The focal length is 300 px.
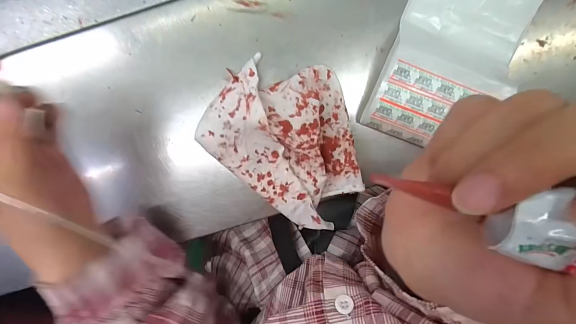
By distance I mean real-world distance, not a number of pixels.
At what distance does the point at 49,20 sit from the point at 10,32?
0.040 metres

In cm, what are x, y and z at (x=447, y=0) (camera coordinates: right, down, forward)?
(14.2, -14.4, 26.4)

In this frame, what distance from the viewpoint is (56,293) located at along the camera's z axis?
0.676 ft

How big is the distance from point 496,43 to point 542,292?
0.258 metres

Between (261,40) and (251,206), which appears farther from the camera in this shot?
(251,206)

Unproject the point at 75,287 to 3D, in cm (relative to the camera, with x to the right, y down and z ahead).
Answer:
(-15.2, 8.9, 21.1)

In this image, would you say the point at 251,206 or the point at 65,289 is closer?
the point at 65,289

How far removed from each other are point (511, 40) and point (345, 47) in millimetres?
150

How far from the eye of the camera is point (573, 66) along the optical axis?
27.6 centimetres

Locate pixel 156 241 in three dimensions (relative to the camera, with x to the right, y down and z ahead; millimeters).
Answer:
(-119, 72, 268)

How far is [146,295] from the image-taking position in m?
0.245

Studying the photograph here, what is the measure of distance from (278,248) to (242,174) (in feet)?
0.374

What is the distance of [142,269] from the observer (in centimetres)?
24.8

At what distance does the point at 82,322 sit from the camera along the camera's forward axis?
22.1 centimetres

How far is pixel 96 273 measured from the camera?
0.218 meters

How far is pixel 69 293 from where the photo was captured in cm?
21.0

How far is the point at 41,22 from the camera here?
0.887 feet

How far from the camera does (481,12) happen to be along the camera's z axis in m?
0.263

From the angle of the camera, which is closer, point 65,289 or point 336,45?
point 65,289

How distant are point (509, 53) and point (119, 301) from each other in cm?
39.8

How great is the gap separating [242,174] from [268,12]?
14.9cm
